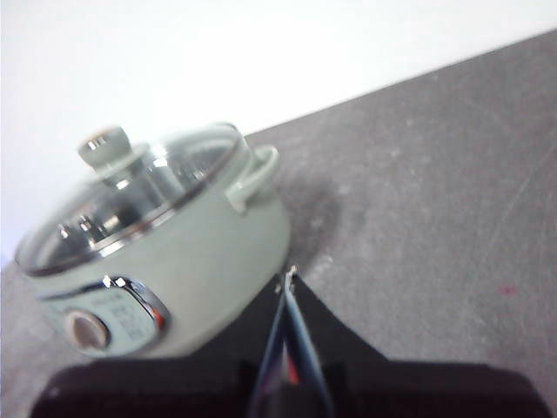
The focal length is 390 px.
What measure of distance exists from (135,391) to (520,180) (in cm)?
40.0

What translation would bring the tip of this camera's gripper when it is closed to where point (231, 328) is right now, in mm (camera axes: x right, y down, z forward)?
(-12, 2, -43)

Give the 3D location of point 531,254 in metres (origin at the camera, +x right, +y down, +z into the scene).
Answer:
(0.185, 0.035, 0.297)

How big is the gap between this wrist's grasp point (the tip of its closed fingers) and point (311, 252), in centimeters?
28.5

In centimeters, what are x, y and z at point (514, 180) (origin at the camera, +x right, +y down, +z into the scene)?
(21.6, -2.5, 37.2)

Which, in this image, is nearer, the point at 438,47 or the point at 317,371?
the point at 317,371

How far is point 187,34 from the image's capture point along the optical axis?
2.574ft

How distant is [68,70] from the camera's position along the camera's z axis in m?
0.897

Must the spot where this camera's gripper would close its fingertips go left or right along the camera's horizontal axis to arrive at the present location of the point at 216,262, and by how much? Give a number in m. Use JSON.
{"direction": "left", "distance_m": 0.057}

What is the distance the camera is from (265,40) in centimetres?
75.5

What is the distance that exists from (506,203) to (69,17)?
89.2 cm

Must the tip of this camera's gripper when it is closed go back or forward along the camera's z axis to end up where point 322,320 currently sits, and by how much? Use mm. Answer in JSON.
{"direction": "back", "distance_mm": 37}

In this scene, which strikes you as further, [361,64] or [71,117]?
[71,117]

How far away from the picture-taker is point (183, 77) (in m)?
0.843

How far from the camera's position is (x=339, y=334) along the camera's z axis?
9.0cm

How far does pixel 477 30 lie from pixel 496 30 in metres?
0.029

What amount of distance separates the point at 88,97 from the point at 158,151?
1.968ft

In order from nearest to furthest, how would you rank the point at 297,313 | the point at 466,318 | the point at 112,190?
1. the point at 297,313
2. the point at 466,318
3. the point at 112,190

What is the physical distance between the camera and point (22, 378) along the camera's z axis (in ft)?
1.489

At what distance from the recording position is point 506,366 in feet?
0.787

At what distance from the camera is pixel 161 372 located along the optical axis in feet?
0.181

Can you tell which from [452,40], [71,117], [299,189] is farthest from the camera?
[71,117]

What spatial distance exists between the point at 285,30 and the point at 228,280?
56.6 cm

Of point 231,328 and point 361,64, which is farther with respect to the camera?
point 361,64

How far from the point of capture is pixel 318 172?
0.568m

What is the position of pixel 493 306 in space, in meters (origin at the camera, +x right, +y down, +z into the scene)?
(0.146, 0.069, 0.276)

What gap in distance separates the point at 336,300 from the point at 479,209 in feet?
0.513
